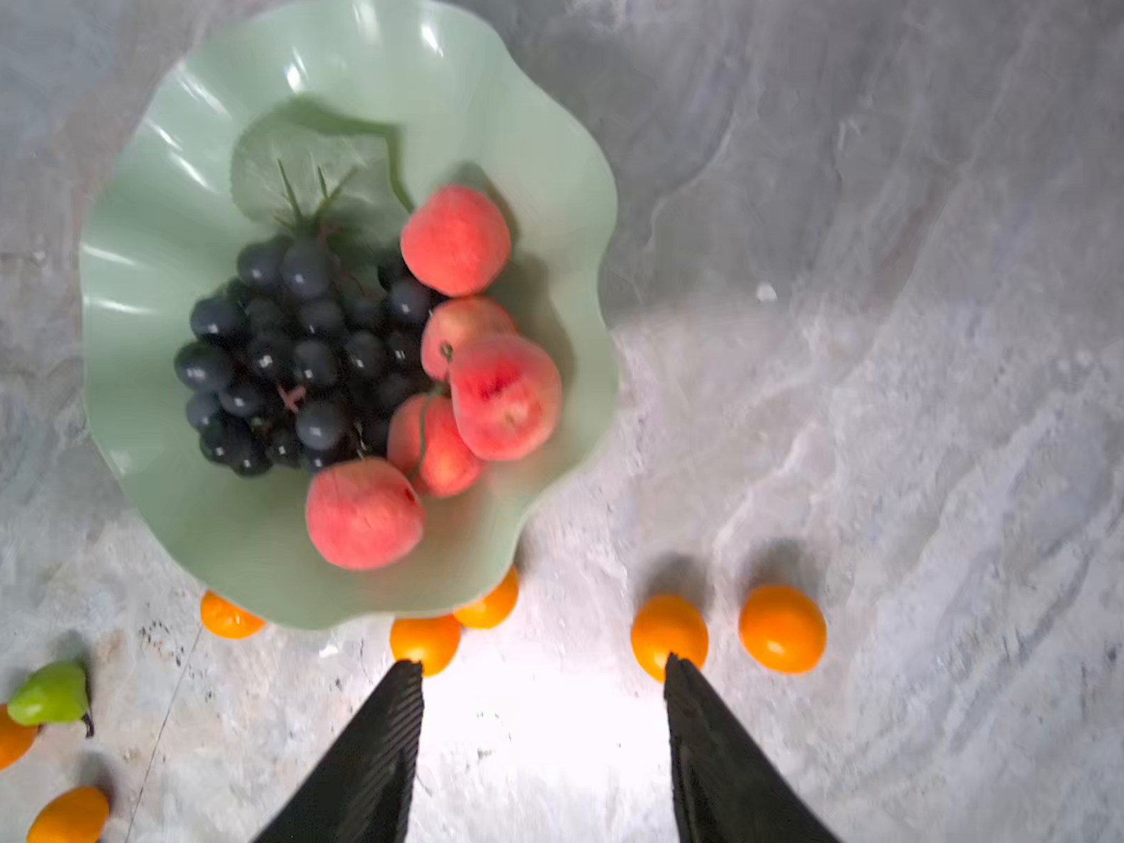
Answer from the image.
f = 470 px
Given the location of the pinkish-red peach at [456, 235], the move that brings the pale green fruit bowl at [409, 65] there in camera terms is 1.9 centimeters right, 6.3 centimeters down and 0.4 centimeters back.
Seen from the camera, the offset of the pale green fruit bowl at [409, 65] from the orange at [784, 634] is 14.5 centimeters left, 20.7 centimeters up and 0.0 centimeters back.
